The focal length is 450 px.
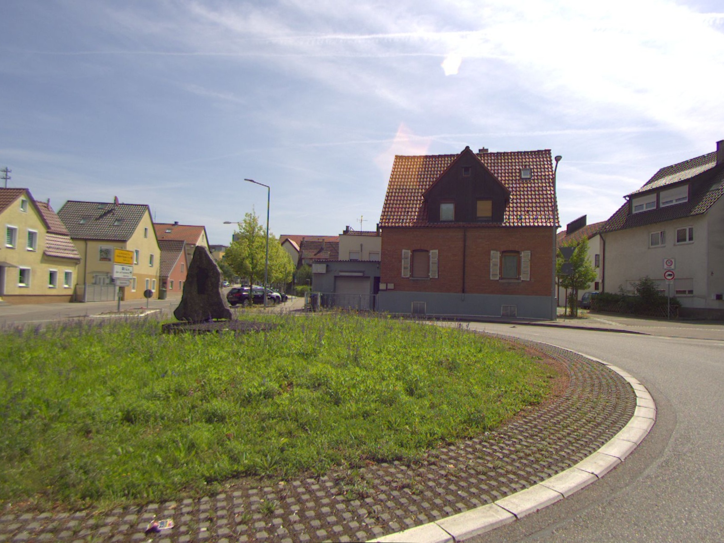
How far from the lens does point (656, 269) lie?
98.4 ft

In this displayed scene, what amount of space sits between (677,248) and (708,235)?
190 cm

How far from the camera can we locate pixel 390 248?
25288 mm

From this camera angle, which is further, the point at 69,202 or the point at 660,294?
the point at 69,202

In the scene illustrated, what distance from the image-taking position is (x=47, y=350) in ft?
21.2

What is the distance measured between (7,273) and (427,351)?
108ft

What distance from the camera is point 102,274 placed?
41082mm

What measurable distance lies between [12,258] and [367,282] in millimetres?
23516

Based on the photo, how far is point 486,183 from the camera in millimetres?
24243

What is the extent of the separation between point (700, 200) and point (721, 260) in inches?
147

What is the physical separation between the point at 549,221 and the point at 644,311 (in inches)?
450

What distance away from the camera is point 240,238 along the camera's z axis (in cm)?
3454

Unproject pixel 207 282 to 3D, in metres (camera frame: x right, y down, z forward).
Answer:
(-3.14, 0.22, 9.11)

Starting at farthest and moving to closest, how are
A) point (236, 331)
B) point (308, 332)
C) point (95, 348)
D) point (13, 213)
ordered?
point (13, 213), point (308, 332), point (236, 331), point (95, 348)

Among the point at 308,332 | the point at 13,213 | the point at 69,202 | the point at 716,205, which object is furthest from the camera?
the point at 69,202

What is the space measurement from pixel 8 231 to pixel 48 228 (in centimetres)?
464

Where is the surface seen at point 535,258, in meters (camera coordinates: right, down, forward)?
(9.12, -0.64, 23.27)

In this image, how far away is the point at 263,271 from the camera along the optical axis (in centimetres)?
3004

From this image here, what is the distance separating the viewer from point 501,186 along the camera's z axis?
2395 cm

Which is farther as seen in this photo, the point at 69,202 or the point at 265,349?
the point at 69,202

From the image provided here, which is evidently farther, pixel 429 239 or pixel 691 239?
pixel 691 239

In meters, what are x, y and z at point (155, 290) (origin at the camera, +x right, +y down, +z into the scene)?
(-22.89, 2.00, 49.62)

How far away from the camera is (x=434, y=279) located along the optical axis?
80.7 ft
